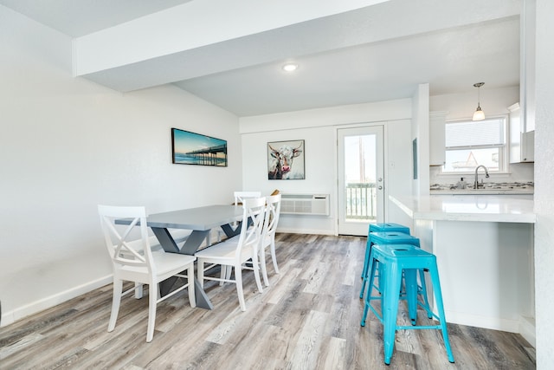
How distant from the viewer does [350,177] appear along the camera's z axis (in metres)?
4.57

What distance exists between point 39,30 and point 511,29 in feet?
13.1

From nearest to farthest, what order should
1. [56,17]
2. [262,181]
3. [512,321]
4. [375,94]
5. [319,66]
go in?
[512,321] < [56,17] < [319,66] < [375,94] < [262,181]

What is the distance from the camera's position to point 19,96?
6.50ft

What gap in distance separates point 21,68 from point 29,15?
425mm

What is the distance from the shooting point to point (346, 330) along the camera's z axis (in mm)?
1749

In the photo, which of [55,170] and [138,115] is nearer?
[55,170]

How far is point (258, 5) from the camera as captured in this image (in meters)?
1.74

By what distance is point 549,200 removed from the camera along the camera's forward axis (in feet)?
3.66

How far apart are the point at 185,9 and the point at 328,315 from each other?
8.48 feet

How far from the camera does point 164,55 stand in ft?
6.70

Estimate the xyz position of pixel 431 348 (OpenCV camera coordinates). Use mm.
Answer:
(942, 998, 1547)

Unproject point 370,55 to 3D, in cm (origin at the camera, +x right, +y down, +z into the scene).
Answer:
(98, -135, 265)

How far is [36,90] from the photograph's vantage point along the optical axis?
209 centimetres

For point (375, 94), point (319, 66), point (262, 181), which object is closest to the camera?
point (319, 66)

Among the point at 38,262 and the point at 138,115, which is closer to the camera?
the point at 38,262

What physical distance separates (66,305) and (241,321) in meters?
1.55

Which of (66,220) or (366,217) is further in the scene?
(366,217)

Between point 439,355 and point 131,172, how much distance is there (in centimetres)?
314

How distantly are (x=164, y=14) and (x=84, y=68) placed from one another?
3.16 ft

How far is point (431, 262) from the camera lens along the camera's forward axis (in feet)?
4.72

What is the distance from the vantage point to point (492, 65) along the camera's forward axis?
2.91 m

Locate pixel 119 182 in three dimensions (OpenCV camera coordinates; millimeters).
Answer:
(-1689, -28, 2713)
